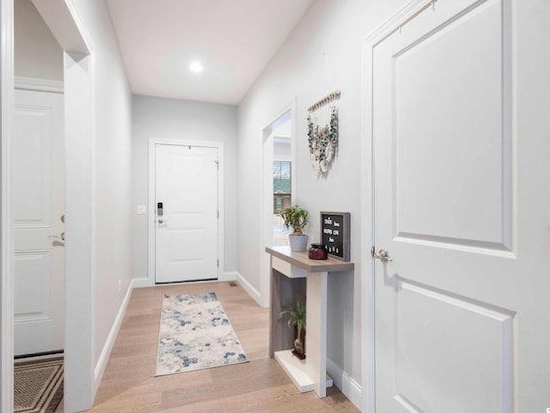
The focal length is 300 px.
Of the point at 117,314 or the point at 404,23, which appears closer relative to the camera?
the point at 404,23

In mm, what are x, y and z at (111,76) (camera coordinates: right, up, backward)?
(-1392, 1109, -2466)

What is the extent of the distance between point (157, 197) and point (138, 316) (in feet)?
5.91

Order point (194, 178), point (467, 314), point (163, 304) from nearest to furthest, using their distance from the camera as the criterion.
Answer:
point (467, 314)
point (163, 304)
point (194, 178)

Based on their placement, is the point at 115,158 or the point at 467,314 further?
the point at 115,158

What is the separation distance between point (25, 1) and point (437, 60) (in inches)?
112

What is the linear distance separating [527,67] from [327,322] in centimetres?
176

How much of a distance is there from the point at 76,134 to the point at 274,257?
5.10 feet

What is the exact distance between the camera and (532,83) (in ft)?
3.18

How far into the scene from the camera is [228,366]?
7.13 ft

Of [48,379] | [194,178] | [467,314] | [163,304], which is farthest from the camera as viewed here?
[194,178]

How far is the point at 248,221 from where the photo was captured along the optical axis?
401cm

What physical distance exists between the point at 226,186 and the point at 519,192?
12.9 feet

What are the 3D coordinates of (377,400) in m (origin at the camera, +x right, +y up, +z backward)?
(0.55, -1.04, -1.63)

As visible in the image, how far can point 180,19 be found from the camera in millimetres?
2502

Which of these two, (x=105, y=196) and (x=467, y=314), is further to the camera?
(x=105, y=196)

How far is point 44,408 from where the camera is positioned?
1.66 m

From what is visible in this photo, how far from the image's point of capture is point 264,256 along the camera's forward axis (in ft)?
11.2

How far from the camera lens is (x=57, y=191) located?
2.27m

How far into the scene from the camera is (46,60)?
7.22 ft

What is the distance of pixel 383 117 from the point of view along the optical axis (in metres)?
1.57

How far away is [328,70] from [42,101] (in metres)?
2.19

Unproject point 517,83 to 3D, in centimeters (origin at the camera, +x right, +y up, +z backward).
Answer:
(78, 40, -101)
